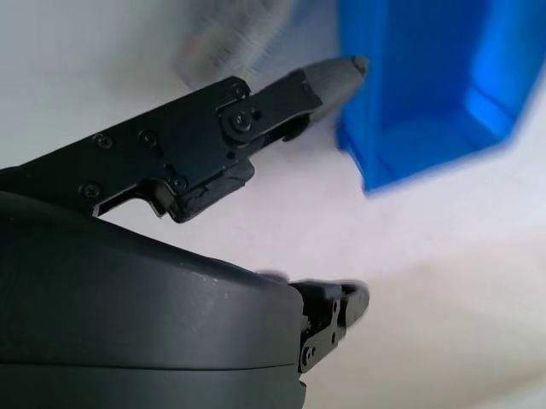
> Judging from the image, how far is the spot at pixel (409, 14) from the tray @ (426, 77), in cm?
They're about 6.4 centimetres apart.
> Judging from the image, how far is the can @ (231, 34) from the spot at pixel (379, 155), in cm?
They're about 17.1 centimetres apart.
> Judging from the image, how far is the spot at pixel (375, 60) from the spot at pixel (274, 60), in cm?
They're about 8.5 centimetres apart.
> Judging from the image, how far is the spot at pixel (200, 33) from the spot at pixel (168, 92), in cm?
They're about 5.2 centimetres apart.
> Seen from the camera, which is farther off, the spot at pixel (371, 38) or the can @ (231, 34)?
My answer is the can @ (231, 34).
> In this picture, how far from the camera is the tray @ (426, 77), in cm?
About 31.1 centimetres.
